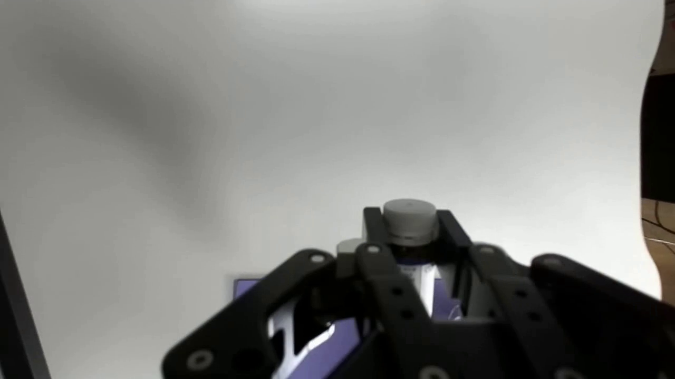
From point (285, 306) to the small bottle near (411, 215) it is 0.07 m.
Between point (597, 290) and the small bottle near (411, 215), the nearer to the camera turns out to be point (597, 290).
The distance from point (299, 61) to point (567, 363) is 0.22 m.
